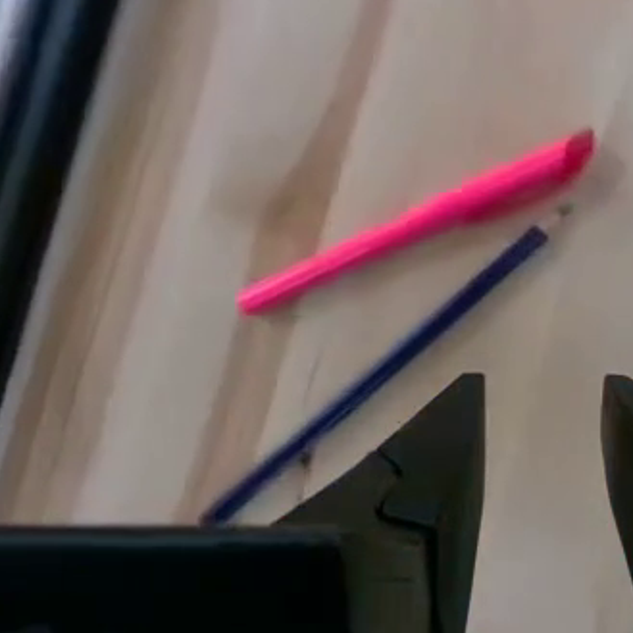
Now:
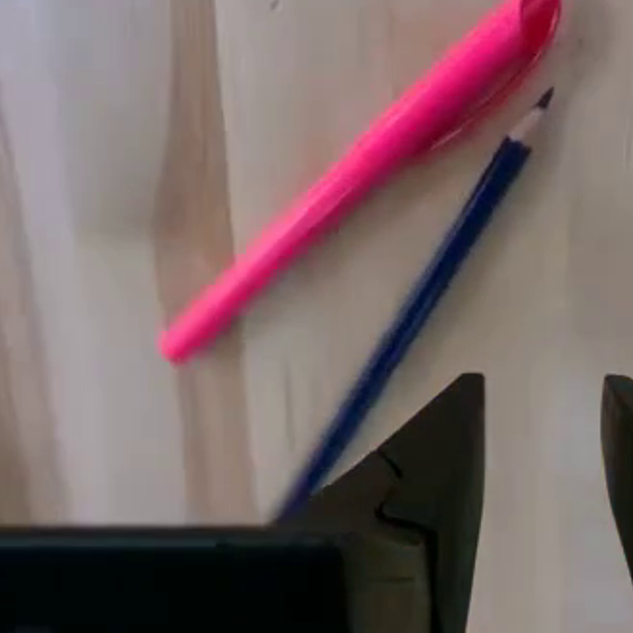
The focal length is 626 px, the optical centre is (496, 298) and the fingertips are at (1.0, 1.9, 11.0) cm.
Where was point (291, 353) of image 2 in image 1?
[329, 335]
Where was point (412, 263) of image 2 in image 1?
[441, 293]
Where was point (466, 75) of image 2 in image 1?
[513, 181]
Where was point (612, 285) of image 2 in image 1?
[577, 349]
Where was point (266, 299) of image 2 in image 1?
[323, 291]
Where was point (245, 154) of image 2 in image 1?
[351, 185]
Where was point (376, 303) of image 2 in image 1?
[405, 315]
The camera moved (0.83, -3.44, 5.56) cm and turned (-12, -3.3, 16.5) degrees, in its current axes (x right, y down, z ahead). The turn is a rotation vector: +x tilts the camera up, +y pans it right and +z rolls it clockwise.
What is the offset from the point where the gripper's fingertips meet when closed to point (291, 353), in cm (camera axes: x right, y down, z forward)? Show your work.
Match in image 1: (329, 335)
Lens distortion: small
Without the rotation = (329, 335) rotated by (12, 3.3, -16.5) degrees = (365, 246)
Parallax in y = 246 − 353 = -107 px
Pixels from centre = 246 − 298 = -52 px
Depth = (focal length × move down − pixels from centre × move ahead) ÷ parallax = (626 × (-3.44) − (-52) × 5.56) ÷ (-107) = (-2153.44 − (-289.12)) ÷ (-107) = -1864.32 ÷ (-107) = 17.4 cm
Right of the camera = (x − centre x) × depth ÷ focal length = (291 − 496) × 17.4 ÷ 626 = -5.7 cm
Down from the camera = (y − centre y) × depth ÷ focal length = (353 − 298) × 17.4 ÷ 626 = 1.5 cm
From the fingertips = (right, down, depth) − fingertips = (-5.7, 1.5, 17.4) − (1.0, 1.9, 11.0) = (-6.7, -0.4, 6.4) cm
Is that point where the fingertips would close? no
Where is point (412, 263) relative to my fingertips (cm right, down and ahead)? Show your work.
Match in image 1: (441, 293)
Lens distortion: small
Without the rotation = (441, 293) rotated by (12, 3.3, -16.5) degrees = (458, 173)
Parallax in y = 173 − 263 = -90 px
Pixels from centre = 173 − 298 = -125 px
Depth = (focal length × move down − pixels from centre × move ahead) ÷ parallax = (626 × (-3.44) − (-125) × 5.56) ÷ (-90) = (-2153.44 − (-695)) ÷ (-90) = -1458.44 ÷ (-90) = 16.2 cm
Right of the camera = (x − centre x) × depth ÷ focal length = (412 − 496) × 16.2 ÷ 626 = -2.2 cm
Down from the camera = (y − centre y) × depth ÷ focal length = (263 − 298) × 16.2 ÷ 626 = -0.9 cm
From the fingertips = (right, down, depth) − fingertips = (-2.2, -0.9, 16.2) − (1.0, 1.9, 11.0) = (-3.2, -2.8, 5.2) cm
Is that point where the fingertips would close? no
